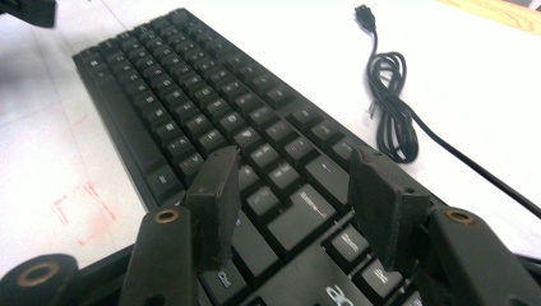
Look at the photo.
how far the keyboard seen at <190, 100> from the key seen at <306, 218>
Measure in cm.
Around 13.2 cm, point to point.
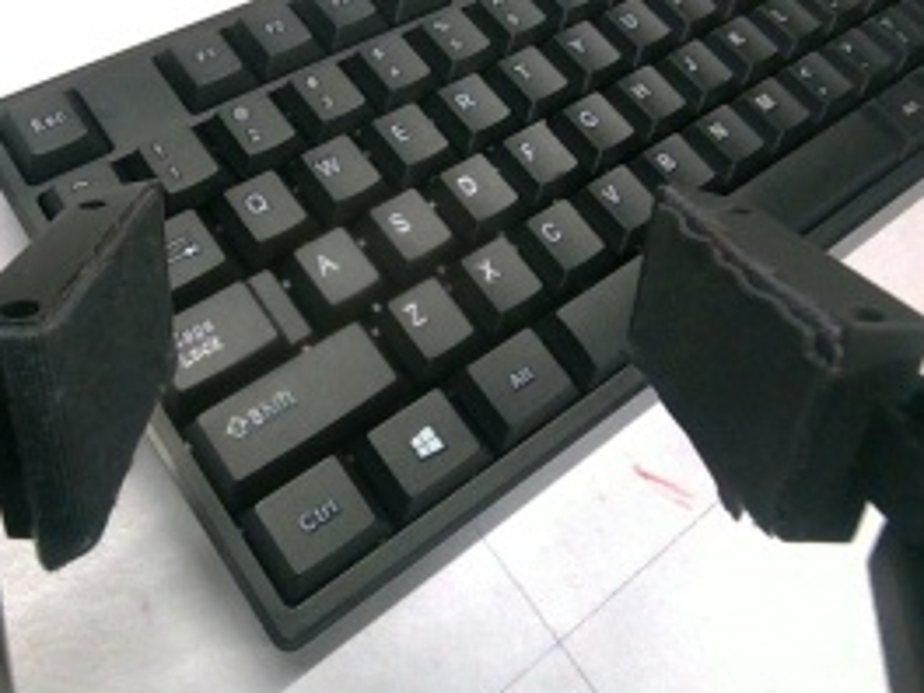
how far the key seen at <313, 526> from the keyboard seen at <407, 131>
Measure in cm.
Around 8.8 cm, point to point.
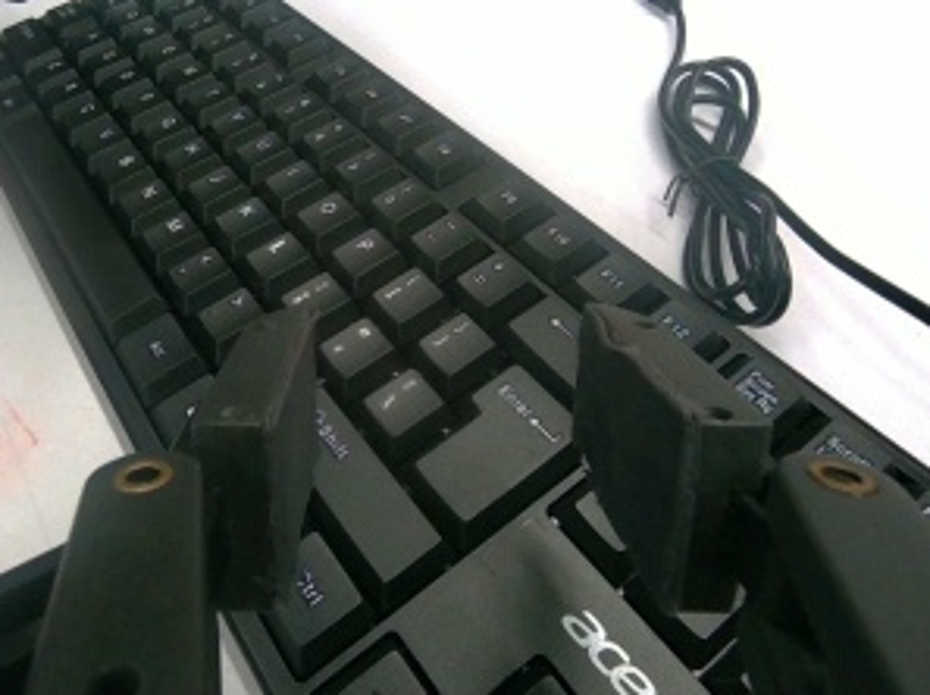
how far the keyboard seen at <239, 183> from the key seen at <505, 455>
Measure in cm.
Around 11.4 cm, point to point.
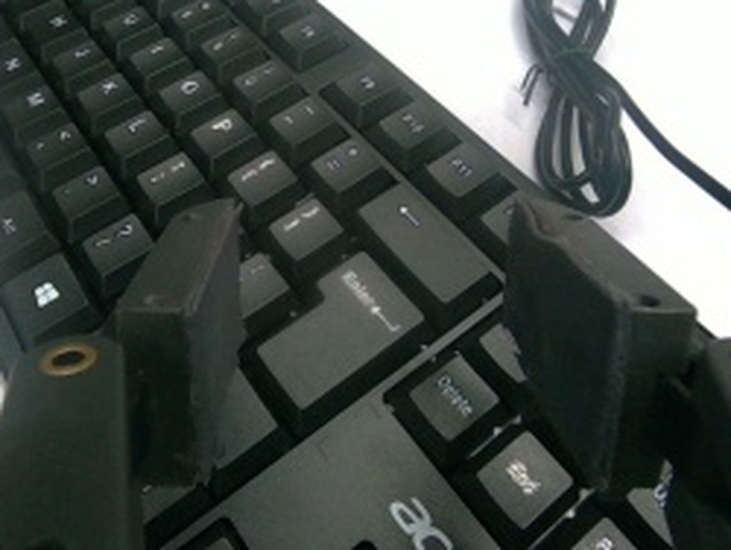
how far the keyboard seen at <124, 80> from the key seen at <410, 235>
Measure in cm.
Around 9.5 cm, point to point.
